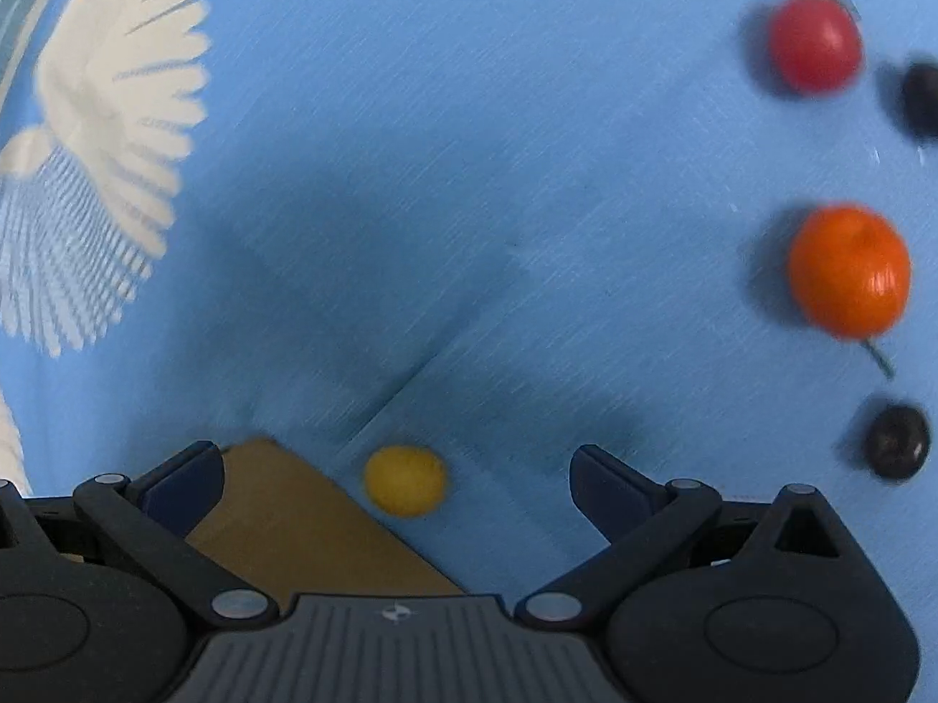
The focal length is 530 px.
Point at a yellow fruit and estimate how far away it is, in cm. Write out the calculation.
Location: (405, 480)
Opposite edges: (364, 481), (447, 481)
Size in pixels = 447 − 364 = 83 px
True size ≈ 3.0 cm
Depth = focal length × true size ÷ size in pixels = 530 × 3.0 ÷ 83 = 19.2 cm
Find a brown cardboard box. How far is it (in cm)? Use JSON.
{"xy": [285, 529], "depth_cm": 17.5}
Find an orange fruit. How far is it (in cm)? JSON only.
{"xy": [851, 266], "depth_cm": 10.0}
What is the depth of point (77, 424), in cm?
26.1
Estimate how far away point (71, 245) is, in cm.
23.1
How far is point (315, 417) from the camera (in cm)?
19.9
